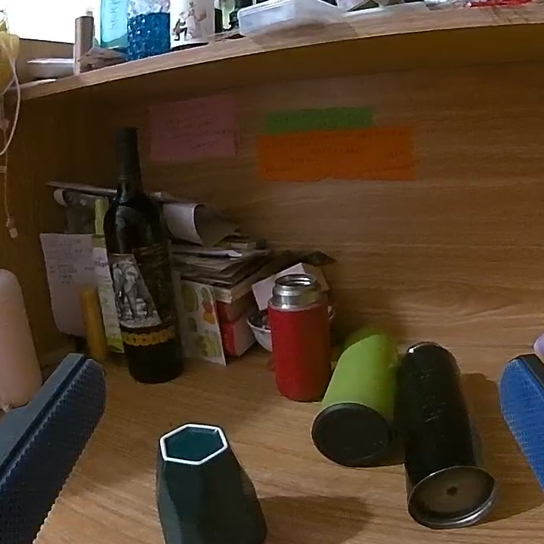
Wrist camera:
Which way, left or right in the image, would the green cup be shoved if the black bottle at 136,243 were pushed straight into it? Right
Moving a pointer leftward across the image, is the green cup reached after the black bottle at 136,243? No
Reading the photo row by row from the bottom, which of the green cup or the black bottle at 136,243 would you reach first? The green cup
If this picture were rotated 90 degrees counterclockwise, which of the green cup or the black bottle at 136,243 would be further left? The black bottle
